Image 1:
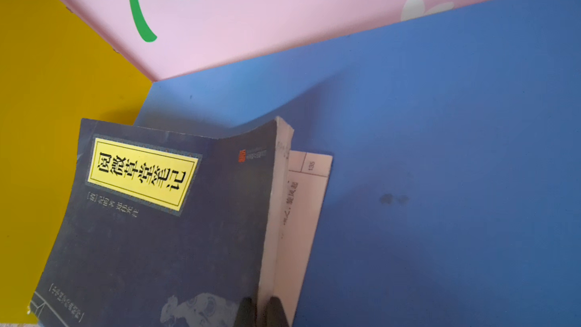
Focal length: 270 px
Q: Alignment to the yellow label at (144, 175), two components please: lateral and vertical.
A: 7.0 centimeters to the left, 0.7 centimeters up
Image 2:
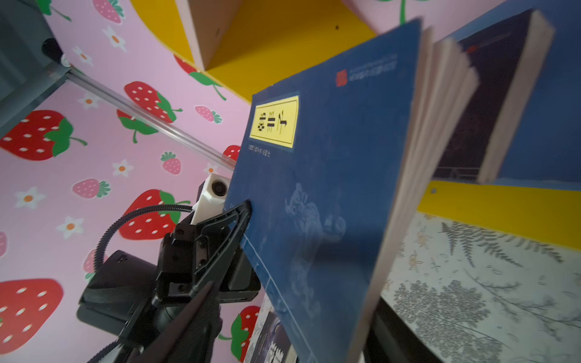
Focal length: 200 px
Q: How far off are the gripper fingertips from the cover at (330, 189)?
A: 5.0 centimeters
